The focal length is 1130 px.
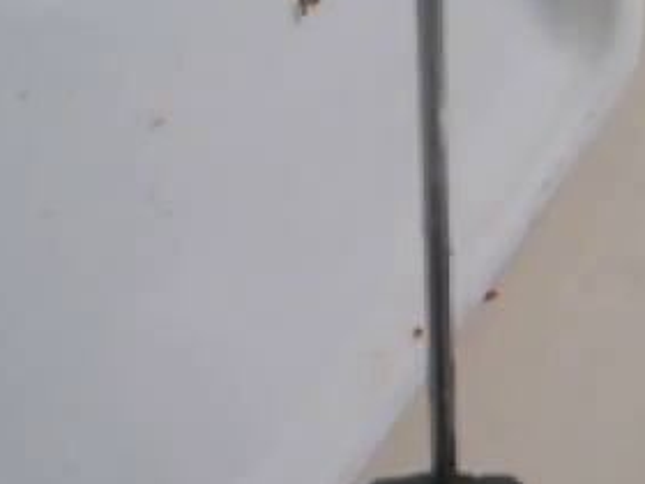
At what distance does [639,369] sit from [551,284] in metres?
0.032

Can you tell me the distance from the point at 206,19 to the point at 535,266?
0.090m

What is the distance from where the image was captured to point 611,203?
25.4 centimetres

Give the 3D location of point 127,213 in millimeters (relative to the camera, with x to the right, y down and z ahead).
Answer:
(-38, -6, 230)

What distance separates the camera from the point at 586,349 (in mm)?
259

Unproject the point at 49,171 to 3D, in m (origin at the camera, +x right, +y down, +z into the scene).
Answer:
(-0.052, -0.013, 0.225)

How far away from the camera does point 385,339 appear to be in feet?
0.803

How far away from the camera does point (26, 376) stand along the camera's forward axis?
0.758ft

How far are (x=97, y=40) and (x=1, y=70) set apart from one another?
1.8cm

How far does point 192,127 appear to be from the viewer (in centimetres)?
23.0

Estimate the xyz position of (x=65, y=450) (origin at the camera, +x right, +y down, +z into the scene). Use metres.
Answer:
(-0.052, 0.042, 0.235)

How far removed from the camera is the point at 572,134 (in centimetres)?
24.6

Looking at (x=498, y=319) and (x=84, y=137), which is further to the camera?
(x=498, y=319)

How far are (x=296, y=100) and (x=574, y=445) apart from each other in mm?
105

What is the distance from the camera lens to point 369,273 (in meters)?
0.242

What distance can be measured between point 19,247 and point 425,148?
8.4 centimetres

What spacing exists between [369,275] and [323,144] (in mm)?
30

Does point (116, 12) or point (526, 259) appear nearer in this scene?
point (116, 12)

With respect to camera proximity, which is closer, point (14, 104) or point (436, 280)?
point (14, 104)

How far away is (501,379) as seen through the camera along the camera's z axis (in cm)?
25.6

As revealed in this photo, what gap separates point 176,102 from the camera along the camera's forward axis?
22.8 centimetres
